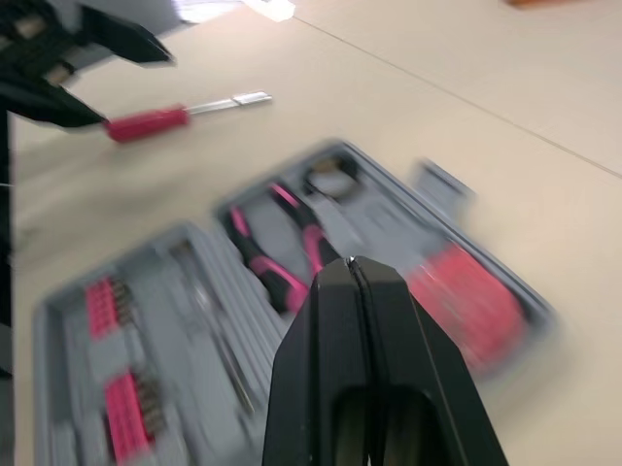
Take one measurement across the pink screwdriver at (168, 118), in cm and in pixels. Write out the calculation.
Actual span ≈ 17.5 cm
Endpoints: (108, 134), (267, 93)
Span in pixels = √((267 − 108)² + (134 − 93)²) = 164 px
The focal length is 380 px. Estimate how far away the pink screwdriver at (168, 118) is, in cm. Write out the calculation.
Depth = focal length × actual span / span in pixels = 380 × 17.5 / 164 = 40.5 cm
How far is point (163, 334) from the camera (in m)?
0.227
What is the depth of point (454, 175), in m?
0.270
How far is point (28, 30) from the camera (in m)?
0.251
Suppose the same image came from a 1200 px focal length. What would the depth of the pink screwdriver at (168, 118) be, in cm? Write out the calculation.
Depth = focal length × actual span / span in pixels = 1200 × 17.5 / 164 = 128.0 cm
